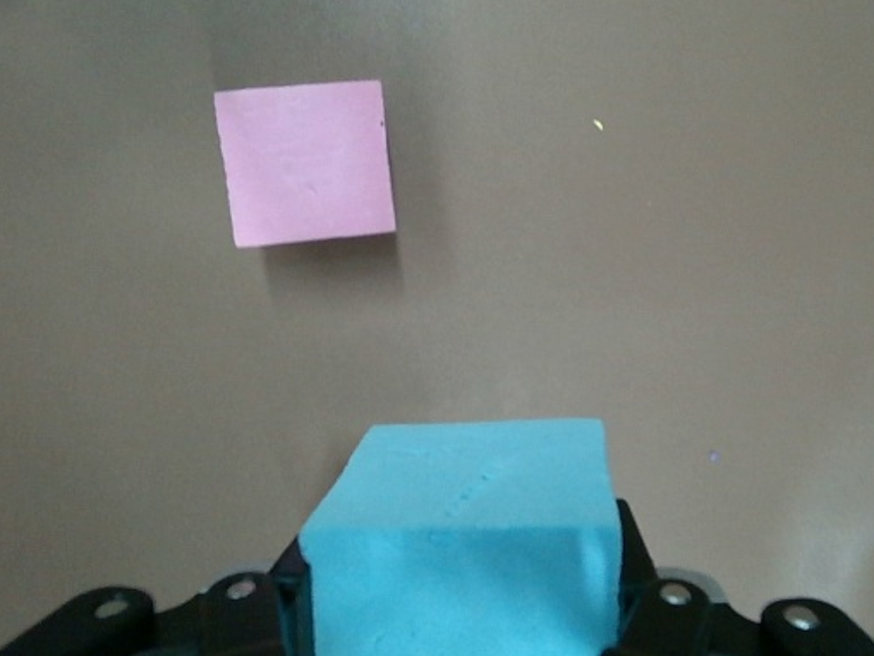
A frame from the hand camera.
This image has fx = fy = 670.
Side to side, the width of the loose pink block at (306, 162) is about 6.1 cm.
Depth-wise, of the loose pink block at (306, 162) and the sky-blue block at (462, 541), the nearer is the sky-blue block.
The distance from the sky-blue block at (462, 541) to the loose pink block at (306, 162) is 18.4 cm.
